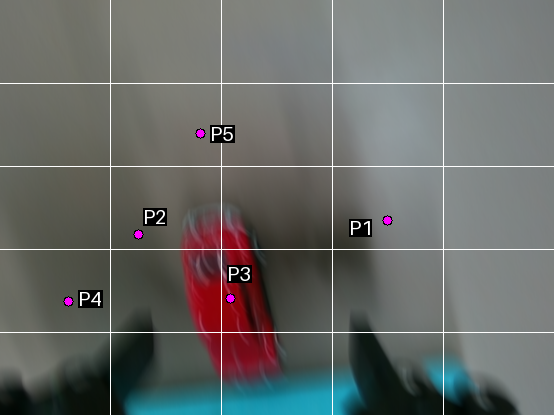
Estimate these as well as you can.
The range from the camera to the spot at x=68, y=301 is 250 mm.
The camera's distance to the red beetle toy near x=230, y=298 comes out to 178 mm.
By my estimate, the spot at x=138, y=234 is 231 mm from the camera.
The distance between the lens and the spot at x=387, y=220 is 207 mm.
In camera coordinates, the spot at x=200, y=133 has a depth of 212 mm.
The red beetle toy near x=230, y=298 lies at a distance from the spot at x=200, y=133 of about 104 mm.
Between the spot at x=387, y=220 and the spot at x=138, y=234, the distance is 167 mm.
